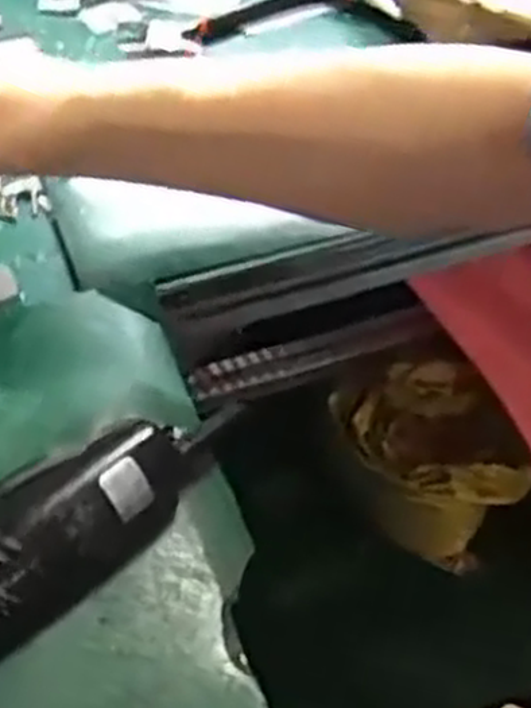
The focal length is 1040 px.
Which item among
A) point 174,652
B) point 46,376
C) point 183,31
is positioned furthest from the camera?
point 183,31

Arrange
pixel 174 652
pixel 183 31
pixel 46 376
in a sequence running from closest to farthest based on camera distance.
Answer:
1. pixel 174 652
2. pixel 46 376
3. pixel 183 31

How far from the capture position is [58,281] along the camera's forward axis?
0.49 m

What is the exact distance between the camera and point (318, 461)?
1.22 meters

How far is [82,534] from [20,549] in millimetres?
25

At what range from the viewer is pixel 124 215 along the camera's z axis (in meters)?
0.51

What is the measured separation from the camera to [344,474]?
1.22 metres

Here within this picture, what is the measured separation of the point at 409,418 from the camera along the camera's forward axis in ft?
3.96

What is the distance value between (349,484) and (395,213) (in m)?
0.81

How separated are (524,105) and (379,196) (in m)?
0.07

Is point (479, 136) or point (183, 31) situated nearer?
point (479, 136)

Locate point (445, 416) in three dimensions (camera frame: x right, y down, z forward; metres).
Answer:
(0.204, 0.071, 1.201)

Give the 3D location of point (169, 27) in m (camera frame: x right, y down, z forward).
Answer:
(-0.056, -0.187, 0.593)

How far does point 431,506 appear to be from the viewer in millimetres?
1202

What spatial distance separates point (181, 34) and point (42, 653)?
35.7cm

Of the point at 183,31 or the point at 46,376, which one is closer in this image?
the point at 46,376

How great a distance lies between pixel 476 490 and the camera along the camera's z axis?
3.806ft

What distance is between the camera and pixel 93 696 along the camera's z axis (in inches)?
15.16

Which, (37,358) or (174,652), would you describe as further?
(37,358)

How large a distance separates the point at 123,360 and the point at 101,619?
119 millimetres

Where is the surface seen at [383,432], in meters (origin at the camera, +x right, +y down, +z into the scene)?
(0.135, 0.090, 1.213)

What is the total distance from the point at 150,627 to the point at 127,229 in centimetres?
20.0

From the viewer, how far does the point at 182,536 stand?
16.90 inches
